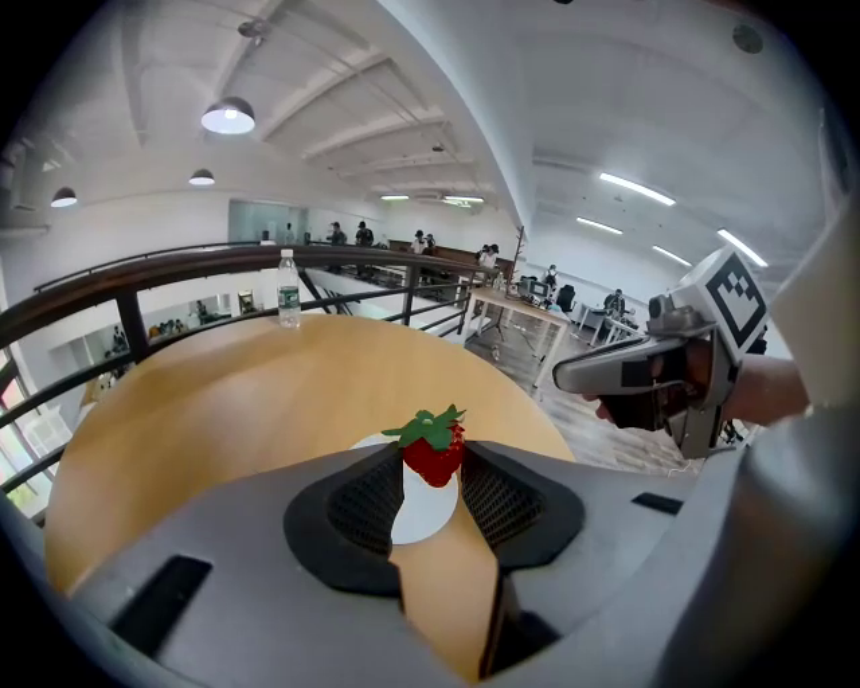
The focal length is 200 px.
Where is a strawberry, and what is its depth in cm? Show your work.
Location: (432, 441)
Opposite edges: (407, 463), (459, 424)
Size in the image = √((459 − 407)² + (463 − 424)²) = 65 px
Real size ≈ 3.4 cm
Distance = focal length × real size / size in the image = 200 × 3.4 / 65 = 10.5 cm
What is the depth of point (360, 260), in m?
0.908
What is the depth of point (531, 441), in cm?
34.0
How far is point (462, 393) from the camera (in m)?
0.446
